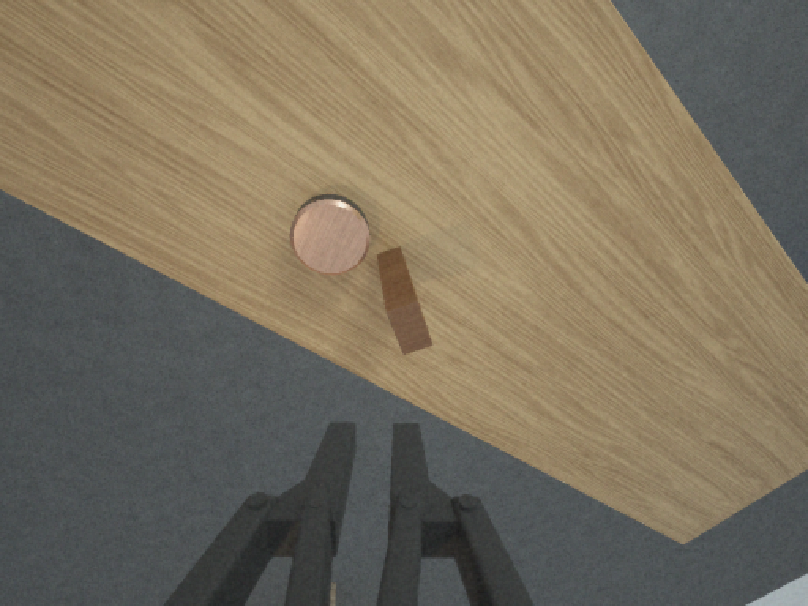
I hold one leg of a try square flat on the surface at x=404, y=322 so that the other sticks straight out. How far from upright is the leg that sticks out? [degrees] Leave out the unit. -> 0
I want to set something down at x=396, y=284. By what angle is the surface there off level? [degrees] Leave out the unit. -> 90
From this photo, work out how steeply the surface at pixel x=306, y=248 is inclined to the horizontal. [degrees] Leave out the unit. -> 1
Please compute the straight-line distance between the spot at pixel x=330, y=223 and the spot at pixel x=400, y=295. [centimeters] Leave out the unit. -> 11
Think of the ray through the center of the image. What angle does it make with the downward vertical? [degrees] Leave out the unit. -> 30
